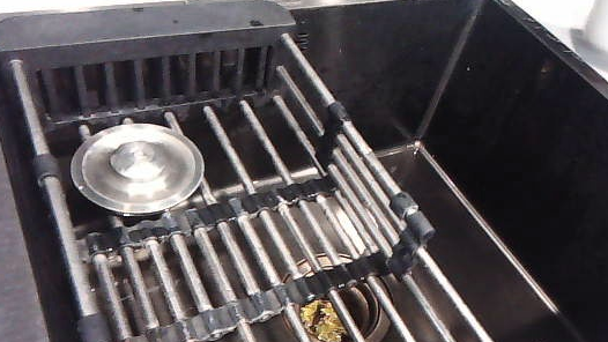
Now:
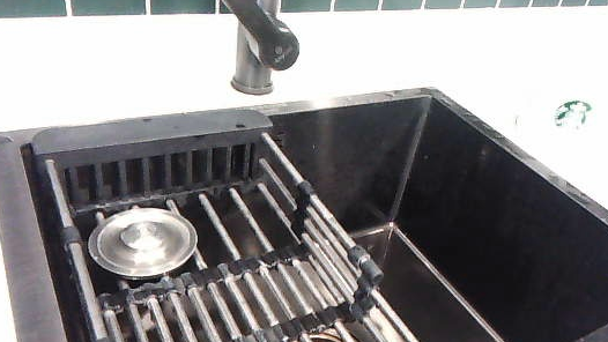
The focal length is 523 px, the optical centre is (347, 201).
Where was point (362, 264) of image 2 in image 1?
[408, 216]
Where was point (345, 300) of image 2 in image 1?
[379, 251]
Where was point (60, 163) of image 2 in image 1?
[30, 64]
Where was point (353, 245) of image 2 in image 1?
[397, 191]
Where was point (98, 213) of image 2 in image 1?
[82, 126]
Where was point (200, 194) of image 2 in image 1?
[205, 106]
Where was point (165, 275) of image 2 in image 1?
[167, 212]
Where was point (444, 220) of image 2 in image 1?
[482, 144]
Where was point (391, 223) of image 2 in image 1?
[417, 142]
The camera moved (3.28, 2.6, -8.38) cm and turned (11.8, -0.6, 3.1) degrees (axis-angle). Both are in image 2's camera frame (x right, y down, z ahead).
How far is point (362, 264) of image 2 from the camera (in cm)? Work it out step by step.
Same point in image 1: (408, 216)
Lens distortion: small
With the camera's turn undone = (408, 216) rotated by (-11.8, 0.6, -3.1) degrees = (419, 322)
Shift in y = 322 - 264 = 58 px
Pixels from centre = 322 - 201 = 121 px
Depth = (focal length * move down - pixels from centre * move ahead) / shift = (523 * 2.6 - 121 * (-8.38)) / 58 = (1359.8 - (-1013.98)) / 58 = 2373.78 / 58 = 40.9 cm
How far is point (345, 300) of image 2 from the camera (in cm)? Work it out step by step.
Same point in image 1: (379, 251)
Lens distortion: small
With the camera's turn undone = (379, 251) rotated by (-11.8, 0.6, -3.1) degrees = (392, 361)
Shift in y = 361 - 300 = 61 px
Pixels from centre = 361 - 201 = 160 px
Depth = (focal length * move down - pixels from centre * move ahead) / shift = (523 * 2.6 - 160 * (-8.38)) / 61 = (1359.8 - (-1340.8)) / 61 = 2700.6 / 61 = 44.3 cm
